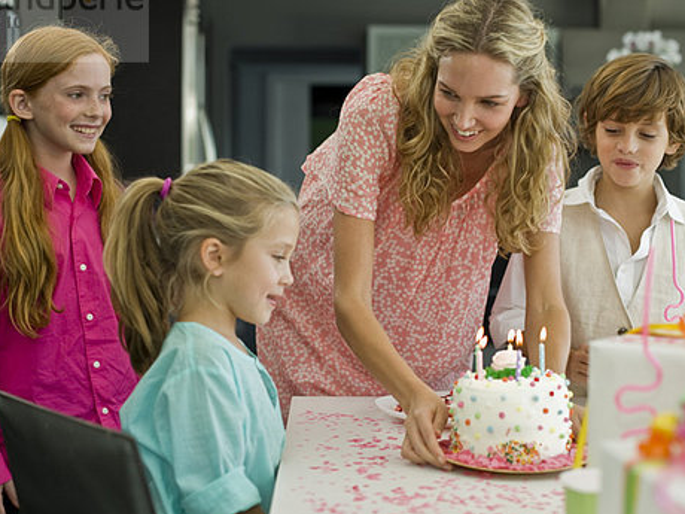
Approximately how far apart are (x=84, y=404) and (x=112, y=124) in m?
3.05

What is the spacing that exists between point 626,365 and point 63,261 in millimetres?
1256

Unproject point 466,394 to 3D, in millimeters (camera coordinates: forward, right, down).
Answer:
(1299, 160, 176)

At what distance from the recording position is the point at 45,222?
71.5 inches

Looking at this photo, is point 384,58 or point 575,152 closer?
point 575,152

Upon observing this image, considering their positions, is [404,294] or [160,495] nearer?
[160,495]

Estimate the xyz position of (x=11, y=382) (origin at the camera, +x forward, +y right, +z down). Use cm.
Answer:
(183, -59, 22)

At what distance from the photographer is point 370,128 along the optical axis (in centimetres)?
159

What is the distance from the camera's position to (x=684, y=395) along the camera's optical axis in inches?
31.9

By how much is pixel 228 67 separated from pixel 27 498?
658cm

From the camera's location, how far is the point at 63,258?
1.85 meters

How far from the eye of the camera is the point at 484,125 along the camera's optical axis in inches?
58.9

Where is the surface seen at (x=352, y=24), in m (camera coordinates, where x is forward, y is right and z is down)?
(7.42, 0.07, -1.71)

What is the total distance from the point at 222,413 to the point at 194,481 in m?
0.08

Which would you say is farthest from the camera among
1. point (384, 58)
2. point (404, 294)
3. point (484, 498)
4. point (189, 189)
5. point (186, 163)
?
point (384, 58)

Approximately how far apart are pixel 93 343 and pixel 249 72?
21.3 ft

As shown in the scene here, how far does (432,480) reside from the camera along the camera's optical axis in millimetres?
1217

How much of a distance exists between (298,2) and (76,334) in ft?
19.4

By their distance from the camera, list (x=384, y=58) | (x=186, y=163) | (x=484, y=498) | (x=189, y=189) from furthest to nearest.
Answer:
(x=384, y=58) > (x=186, y=163) > (x=189, y=189) > (x=484, y=498)

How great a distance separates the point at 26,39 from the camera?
1.92m

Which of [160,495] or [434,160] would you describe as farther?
[434,160]

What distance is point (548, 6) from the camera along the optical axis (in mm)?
7390

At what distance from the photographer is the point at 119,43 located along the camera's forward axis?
4209 mm
